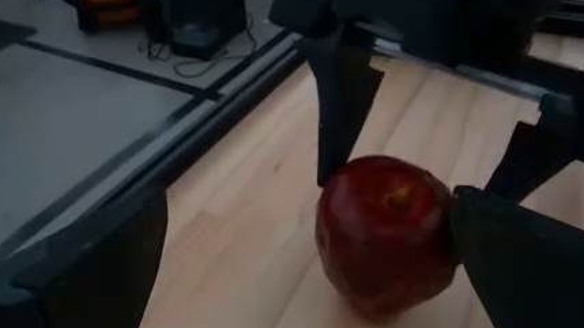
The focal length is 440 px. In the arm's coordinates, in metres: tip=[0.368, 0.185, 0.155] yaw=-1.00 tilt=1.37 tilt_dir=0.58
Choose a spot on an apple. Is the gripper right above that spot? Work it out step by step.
Apple: at (384, 236)
Going straight down, the gripper lands: below the image
Error right in the image ≈ 0.033 m
Error up in the image ≈ 0.059 m
Image right, in the arm's axes = (cos(yaw), sin(yaw)) = (cos(-1.00), sin(-1.00)) = (0.540, -0.841)
Image up, in the arm's axes = (-sin(yaw), cos(yaw)) = (0.841, 0.540)
Move = error right * image right + error up * image up = 0.033 * (0.540, -0.841) + 0.059 * (0.841, 0.540) = (0.067, 0.004) m
New position = tip + move = (0.368, 0.185) + (0.067, 0.004) = (0.435, 0.189) m
Length of the move = sqrt(0.067^2 + 0.004^2) = 0.067 m
Lined up (within 0.02 m)? 0.067 >= 0.02, so no
